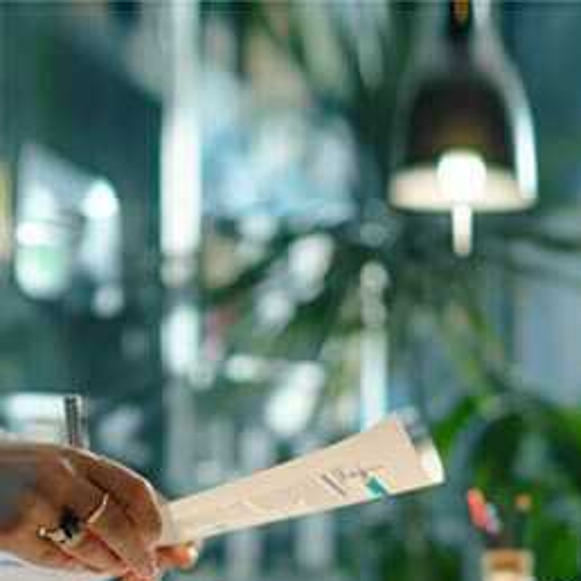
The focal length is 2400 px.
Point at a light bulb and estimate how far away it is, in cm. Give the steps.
Location: (462, 192)
Opposite edges: (460, 255), (462, 152)
Apparent size = sqrt((462 - 460)**2 + (255 - 152)**2) = 103 px
True size ~ 11.1 cm
Depth = focal length * true size / apparent size = 2400 * 11.1 / 103 = 258.6 cm
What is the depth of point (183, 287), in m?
3.619
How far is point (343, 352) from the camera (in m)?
3.469
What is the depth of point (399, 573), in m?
3.215
